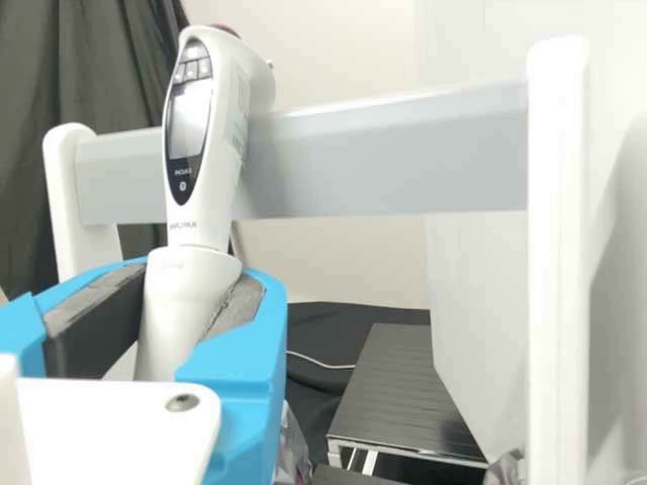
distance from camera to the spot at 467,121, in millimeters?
175
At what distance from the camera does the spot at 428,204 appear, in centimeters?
18.8
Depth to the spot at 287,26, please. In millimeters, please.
966
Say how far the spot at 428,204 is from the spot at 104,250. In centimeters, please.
21.2
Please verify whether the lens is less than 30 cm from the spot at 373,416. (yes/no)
No
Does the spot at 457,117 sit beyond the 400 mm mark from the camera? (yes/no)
No
